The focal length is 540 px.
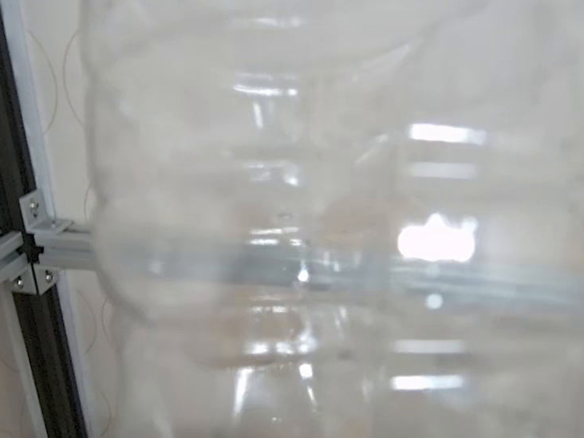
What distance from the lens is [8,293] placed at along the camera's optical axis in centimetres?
52.7

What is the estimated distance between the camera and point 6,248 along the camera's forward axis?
0.48 m

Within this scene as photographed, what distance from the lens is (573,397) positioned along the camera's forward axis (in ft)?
1.61

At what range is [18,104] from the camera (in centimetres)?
48.1

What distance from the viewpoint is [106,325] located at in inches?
22.06

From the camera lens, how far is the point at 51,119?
1.607 ft

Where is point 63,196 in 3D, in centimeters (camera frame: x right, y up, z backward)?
(-21.4, 1.7, -51.5)

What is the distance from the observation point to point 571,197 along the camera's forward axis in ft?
1.36

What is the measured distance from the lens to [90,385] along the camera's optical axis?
1.950 ft

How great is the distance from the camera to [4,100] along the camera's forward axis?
467 mm
